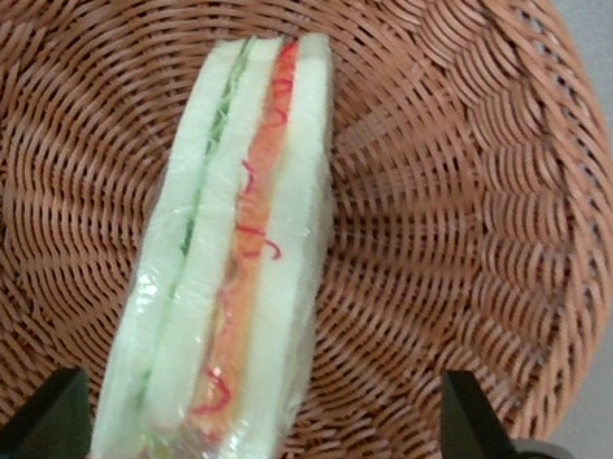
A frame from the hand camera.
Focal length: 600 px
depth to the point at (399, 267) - 25.5 centimeters.
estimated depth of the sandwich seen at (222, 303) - 17.1 centimeters.
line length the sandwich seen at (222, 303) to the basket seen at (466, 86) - 12.8 centimeters.
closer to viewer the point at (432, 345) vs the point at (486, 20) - The point at (486, 20).
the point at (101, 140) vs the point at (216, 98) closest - The point at (216, 98).
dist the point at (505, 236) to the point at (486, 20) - 8.7 centimeters.
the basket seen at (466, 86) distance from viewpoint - 22.8 centimeters.
